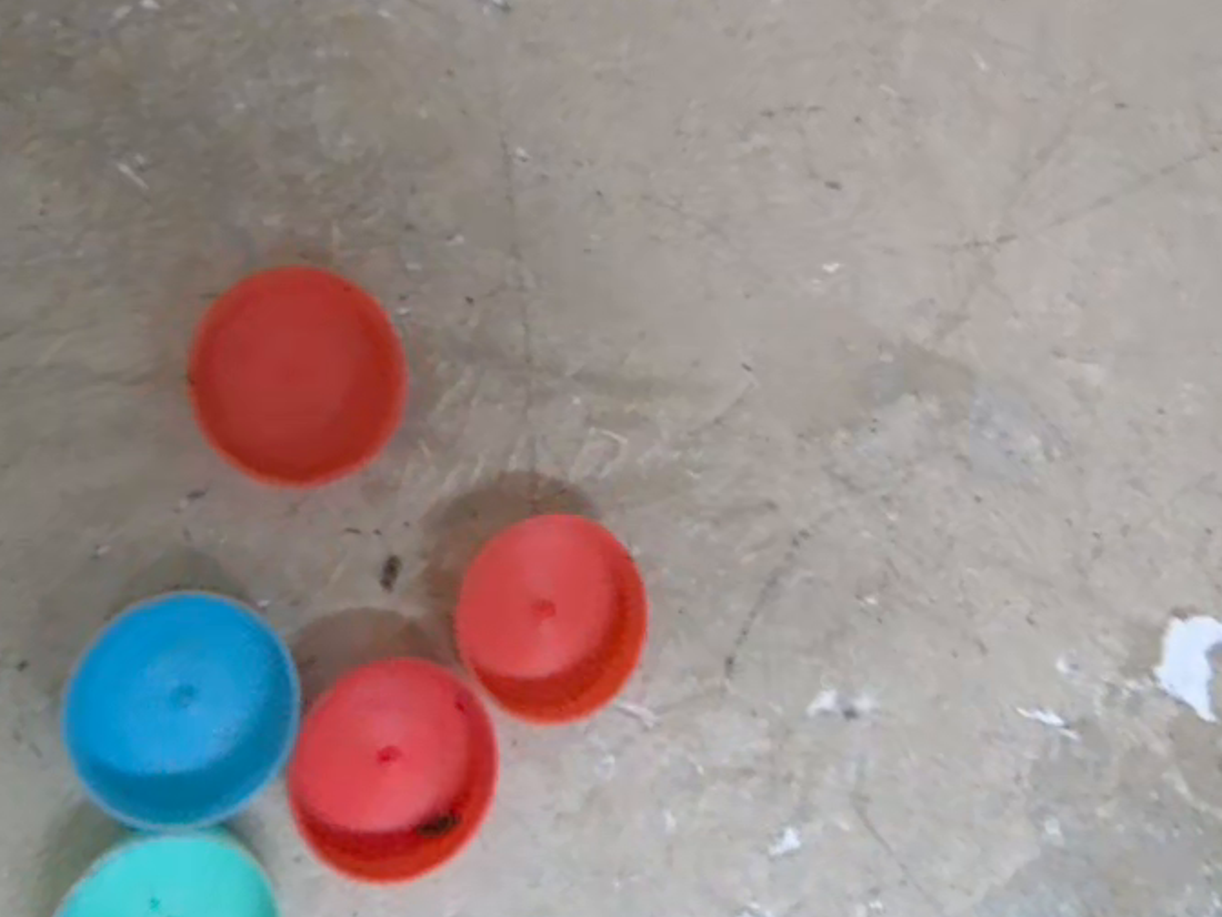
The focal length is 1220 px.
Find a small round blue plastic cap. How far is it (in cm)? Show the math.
Pixel: (177, 699)
Opposite edges: (131, 608), (231, 810)
Size in the image = sqrt((231 - 131)^2 + (810 - 608)^2) = 225 px
Real size ≈ 2.6 cm
Distance from the camera = focal length * real size / size in the image = 1220 * 2.6 / 225 = 14.1 cm
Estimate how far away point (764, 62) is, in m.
0.191
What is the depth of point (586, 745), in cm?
17.3
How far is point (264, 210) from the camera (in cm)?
16.1
